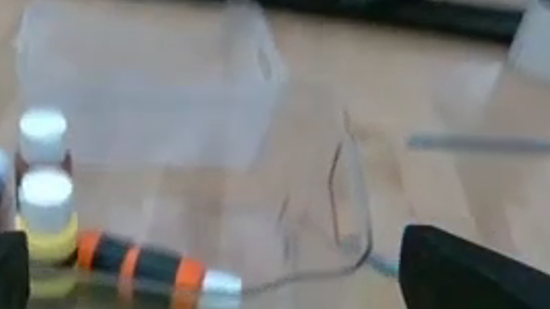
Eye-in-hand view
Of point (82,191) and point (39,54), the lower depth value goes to point (82,191).
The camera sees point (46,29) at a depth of 64.0 cm.
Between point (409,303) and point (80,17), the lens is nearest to point (409,303).
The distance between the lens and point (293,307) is 42.5 cm.
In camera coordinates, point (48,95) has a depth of 44.1 cm.
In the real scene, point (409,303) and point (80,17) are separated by 62.9 cm, point to point.
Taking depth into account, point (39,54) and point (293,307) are 35.2 cm apart.
